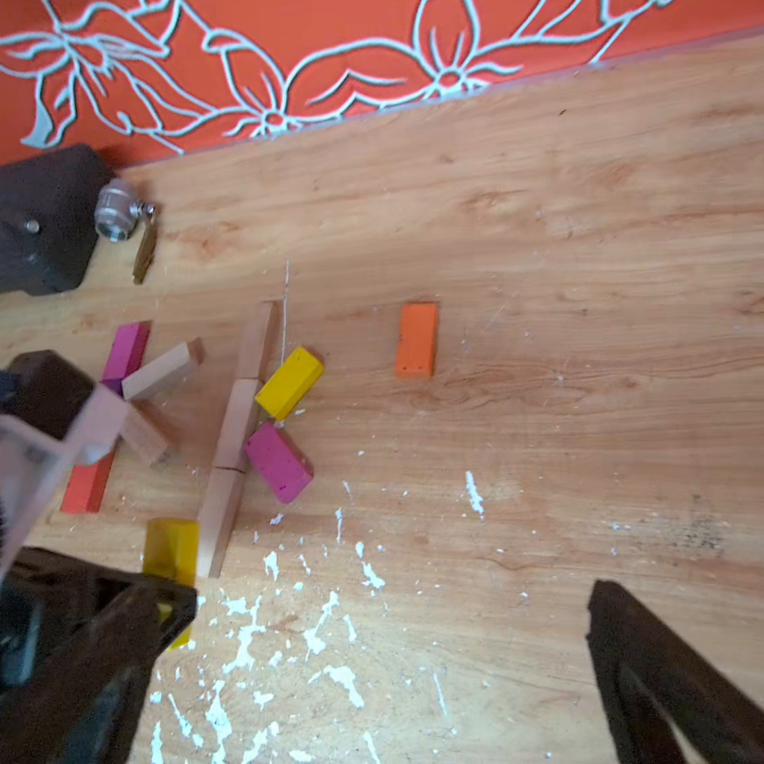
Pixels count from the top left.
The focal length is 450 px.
**Question:** Does the small yellow rectangular wooden block at (296, 373) sit on the left-hand side of the gripper in this picture? Reply YES or NO.
**Answer:** YES

**Question:** Give the horizontal offset in the image from the fingertips to the orange block at (417, 340). Report lengths in meters. Number only. Positive means right.
**Answer:** 0.033

